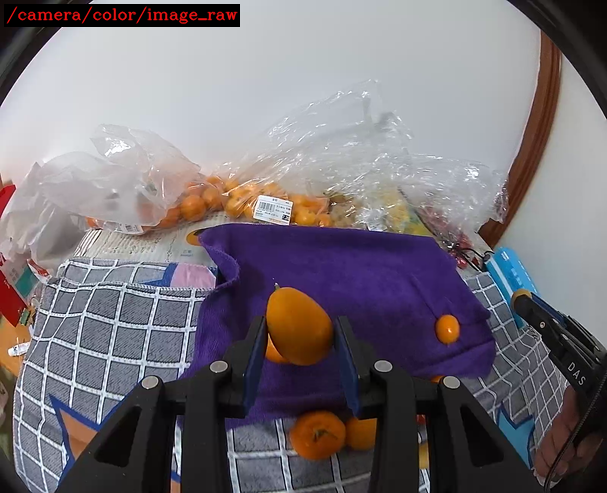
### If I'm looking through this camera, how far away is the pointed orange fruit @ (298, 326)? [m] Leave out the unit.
0.102

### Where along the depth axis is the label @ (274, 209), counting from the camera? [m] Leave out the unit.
0.328

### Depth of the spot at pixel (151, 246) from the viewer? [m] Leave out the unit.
0.270

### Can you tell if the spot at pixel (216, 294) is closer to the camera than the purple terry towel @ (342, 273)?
Yes.

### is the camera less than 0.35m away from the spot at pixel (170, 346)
Yes.

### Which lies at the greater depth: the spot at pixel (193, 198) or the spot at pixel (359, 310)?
spot at pixel (193, 198)

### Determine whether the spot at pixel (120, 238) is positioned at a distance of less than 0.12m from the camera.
No.

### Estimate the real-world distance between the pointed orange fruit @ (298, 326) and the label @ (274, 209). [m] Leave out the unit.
0.251

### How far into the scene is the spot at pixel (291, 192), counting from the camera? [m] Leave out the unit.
0.345

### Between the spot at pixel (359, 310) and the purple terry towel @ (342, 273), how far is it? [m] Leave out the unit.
0.058

